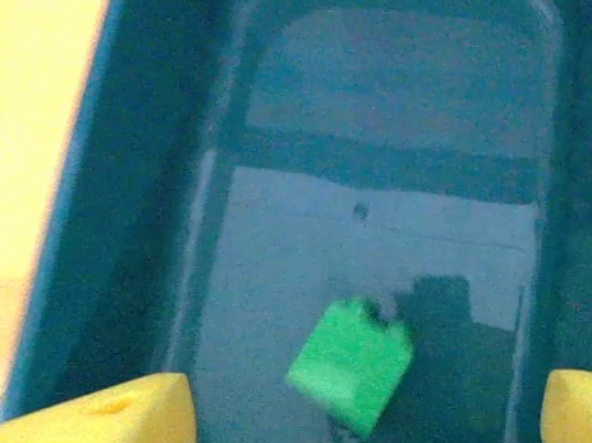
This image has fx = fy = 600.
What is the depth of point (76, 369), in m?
0.19
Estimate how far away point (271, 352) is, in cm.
22.1
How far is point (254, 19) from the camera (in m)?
0.25
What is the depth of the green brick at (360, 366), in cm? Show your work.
Actual span ≈ 3.2 cm
Edge pixels: (310, 334), (395, 389)
Span in the image = √((395 - 310)² + (389 - 334)²) = 101 px
Distance from the camera = focal length × actual span / span in the image = 600 × 3.2 / 101 = 19.0 cm
